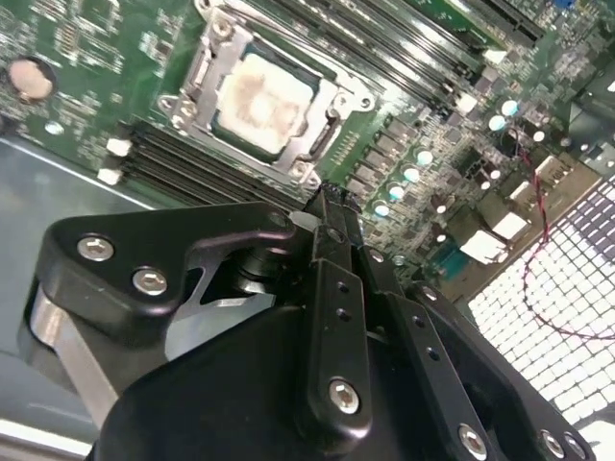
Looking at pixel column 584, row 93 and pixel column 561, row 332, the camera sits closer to pixel column 561, row 332.
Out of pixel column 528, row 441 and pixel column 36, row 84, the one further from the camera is pixel column 36, row 84.
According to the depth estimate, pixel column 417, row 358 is eight centimetres from the camera.
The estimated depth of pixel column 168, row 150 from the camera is twenty-two centimetres.
